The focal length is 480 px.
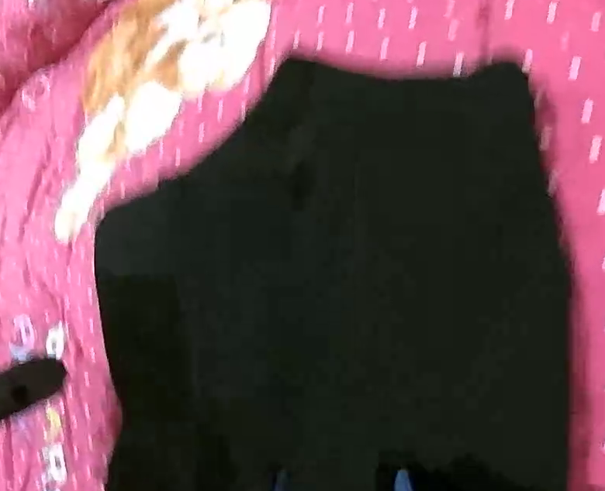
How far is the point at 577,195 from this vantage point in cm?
14.9

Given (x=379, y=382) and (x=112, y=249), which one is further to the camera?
(x=112, y=249)

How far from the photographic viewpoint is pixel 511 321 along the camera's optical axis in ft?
0.455

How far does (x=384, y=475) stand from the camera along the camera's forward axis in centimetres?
14.4

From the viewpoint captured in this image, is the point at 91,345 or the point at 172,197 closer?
the point at 172,197

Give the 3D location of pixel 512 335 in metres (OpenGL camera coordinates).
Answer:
(0.065, -0.026, -0.137)

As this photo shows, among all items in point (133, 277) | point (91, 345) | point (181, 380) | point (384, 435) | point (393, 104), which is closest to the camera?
point (384, 435)

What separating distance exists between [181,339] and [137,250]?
0.059 meters

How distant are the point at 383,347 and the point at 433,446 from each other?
3.8cm

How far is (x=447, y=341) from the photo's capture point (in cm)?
14.8

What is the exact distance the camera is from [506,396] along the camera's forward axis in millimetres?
132

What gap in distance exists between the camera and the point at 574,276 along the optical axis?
0.464 ft

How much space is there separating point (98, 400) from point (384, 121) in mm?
230

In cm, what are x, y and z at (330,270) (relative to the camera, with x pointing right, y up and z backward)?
(1.0, -0.9, -18.0)

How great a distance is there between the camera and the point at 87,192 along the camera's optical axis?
1.129 feet

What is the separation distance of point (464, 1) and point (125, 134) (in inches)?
9.74

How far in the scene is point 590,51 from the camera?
16.3 centimetres

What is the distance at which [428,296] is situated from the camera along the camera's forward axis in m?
0.156

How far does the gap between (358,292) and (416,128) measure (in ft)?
0.218

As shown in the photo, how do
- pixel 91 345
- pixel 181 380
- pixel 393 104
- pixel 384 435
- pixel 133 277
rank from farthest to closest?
1. pixel 91 345
2. pixel 133 277
3. pixel 181 380
4. pixel 393 104
5. pixel 384 435

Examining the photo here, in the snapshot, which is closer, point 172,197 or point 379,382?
point 379,382

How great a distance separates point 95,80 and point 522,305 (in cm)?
40.3

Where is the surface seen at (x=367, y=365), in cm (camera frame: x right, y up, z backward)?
(2.2, -4.1, -16.0)
